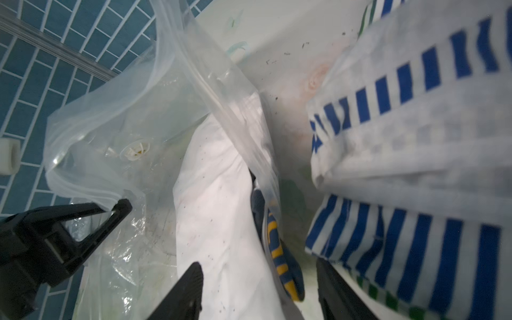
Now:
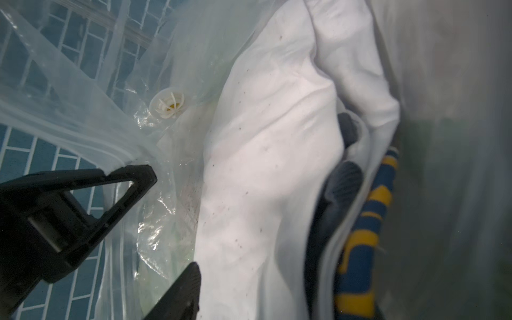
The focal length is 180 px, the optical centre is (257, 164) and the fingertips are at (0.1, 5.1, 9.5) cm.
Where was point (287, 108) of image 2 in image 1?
[232, 161]
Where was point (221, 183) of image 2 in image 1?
[192, 219]
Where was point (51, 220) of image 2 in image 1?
[57, 241]
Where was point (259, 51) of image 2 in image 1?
[213, 127]
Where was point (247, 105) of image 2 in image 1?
[207, 161]
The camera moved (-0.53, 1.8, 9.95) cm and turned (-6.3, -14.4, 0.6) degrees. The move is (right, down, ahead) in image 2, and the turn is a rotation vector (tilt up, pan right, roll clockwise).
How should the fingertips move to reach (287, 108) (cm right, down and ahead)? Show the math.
Same point in image 1: (232, 161)
Lens distortion: small, but non-square pixels can throw off triangulation
Depth ≈ 12.1 cm
Right of the camera ≈ 2.0 cm
Down from the camera ≈ -3.5 cm
From the fingertips = (right, down, depth) - fingertips = (2.0, -3.5, 12.1) - (0.1, 5.1, 9.5) = (1.9, -8.6, 2.6) cm
Between the fingers? no
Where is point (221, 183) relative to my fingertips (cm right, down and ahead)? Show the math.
Same point in image 1: (192, 219)
Lens distortion: small, but non-square pixels can throw off triangulation
Depth ≈ 16.9 cm
Right of the camera = (x - centre x) * depth / focal length = (221 - 257) * 16.9 / 180 = -3.4 cm
Down from the camera = (y - centre y) * depth / focal length = (183 - 164) * 16.9 / 180 = 1.8 cm
From the fingertips = (right, down, depth) - fingertips = (-3.4, 1.8, 16.9) - (0.1, 5.1, 9.5) = (-3.5, -3.3, 7.4) cm
Between the fingers? no
